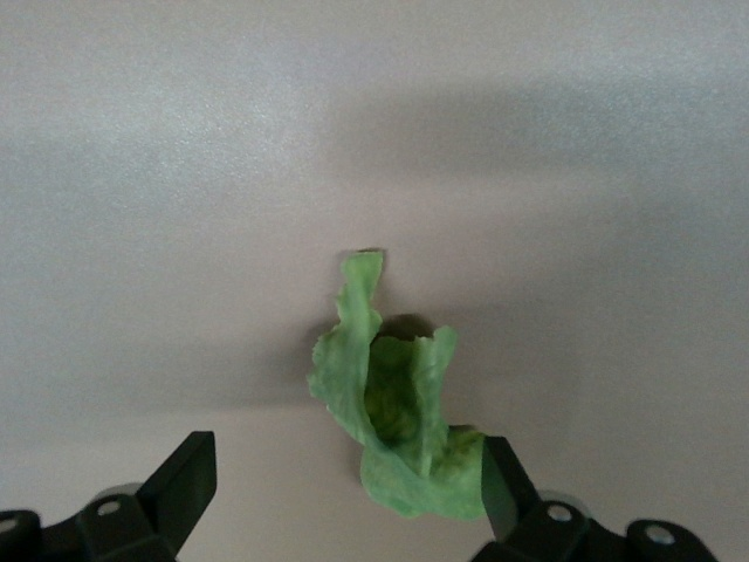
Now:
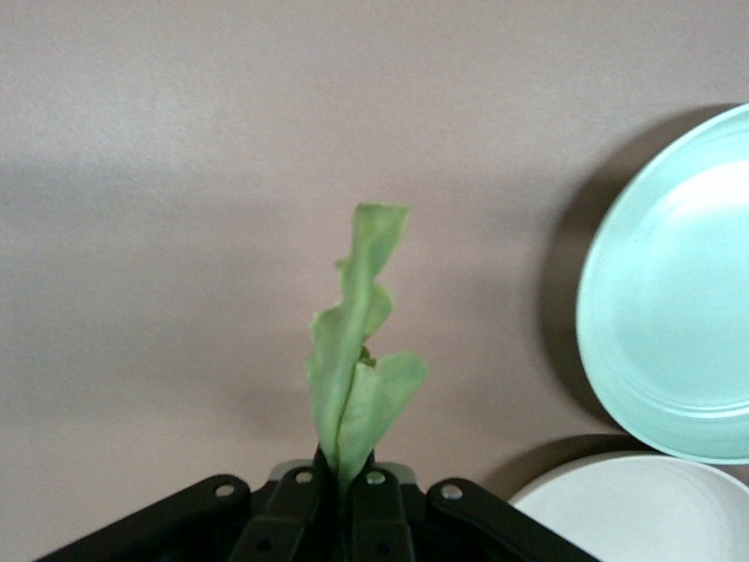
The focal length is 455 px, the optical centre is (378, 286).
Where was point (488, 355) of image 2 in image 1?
out of view
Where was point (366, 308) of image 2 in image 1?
moved
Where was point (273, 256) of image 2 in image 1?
[672, 341]
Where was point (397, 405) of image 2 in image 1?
moved
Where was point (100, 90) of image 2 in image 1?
[489, 172]
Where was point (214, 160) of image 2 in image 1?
[618, 240]
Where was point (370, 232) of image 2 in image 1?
moved
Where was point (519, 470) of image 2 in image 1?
out of view
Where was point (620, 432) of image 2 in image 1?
out of view
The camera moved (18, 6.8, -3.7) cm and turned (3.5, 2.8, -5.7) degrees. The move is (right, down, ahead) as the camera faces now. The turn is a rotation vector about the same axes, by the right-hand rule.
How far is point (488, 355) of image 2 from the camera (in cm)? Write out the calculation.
Match in image 1: out of view, so can't triangulate
Depth: about 26.7 cm
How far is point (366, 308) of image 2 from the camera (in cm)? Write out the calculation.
Match in image 1: it moved, so can't triangulate
Depth: about 12.6 cm
